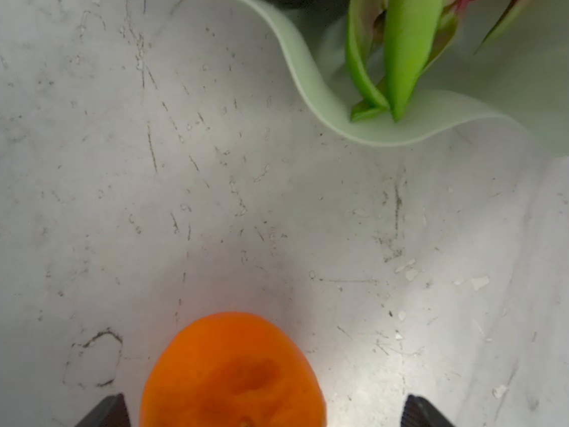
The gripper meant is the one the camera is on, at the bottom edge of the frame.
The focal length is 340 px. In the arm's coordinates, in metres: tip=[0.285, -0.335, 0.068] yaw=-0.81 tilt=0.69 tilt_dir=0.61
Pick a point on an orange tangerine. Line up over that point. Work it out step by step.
Orange tangerine: at (233, 424)
Spot straight below the gripper: (263, 410)
Offset right in the picture ≈ -0.009 m
Offset up in the picture ≈ -0.004 m
Picture right, in the arm's axes = (cos(yaw), sin(yaw)) = (cos(-0.81), sin(-0.81)) = (0.689, -0.724)
Picture up, in the arm's axes = (-sin(yaw), cos(yaw)) = (0.724, 0.689)
Move = offset right × picture right + offset up × picture up = -0.009 × (0.689, -0.724) + (-0.004) × (0.724, 0.689) = (-0.009, 0.004) m
Target = tip + move = (0.285, -0.335) + (-0.009, 0.004) = (0.276, -0.331) m
Length of the move = √((-0.009)² + 0.004²) = 0.010 m
Lined up before the move (within 0.02 m)? 0.010 < 0.02, so yes
